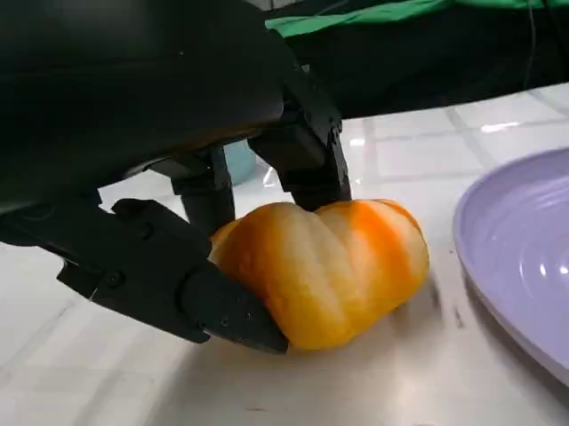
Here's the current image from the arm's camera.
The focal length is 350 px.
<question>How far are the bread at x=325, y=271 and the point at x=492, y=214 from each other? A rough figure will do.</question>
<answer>approx. 12 centimetres</answer>
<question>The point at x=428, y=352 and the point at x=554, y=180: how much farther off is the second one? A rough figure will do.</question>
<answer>approx. 6 centimetres</answer>
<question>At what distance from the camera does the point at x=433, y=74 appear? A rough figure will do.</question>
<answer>approx. 56 centimetres</answer>
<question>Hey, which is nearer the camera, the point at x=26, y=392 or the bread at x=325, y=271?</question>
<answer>the bread at x=325, y=271</answer>
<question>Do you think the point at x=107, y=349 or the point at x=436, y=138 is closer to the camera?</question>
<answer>the point at x=107, y=349</answer>
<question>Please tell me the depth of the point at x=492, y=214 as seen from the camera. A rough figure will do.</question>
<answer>approx. 19 centimetres</answer>
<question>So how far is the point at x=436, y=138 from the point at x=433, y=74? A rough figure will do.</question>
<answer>approx. 30 centimetres</answer>
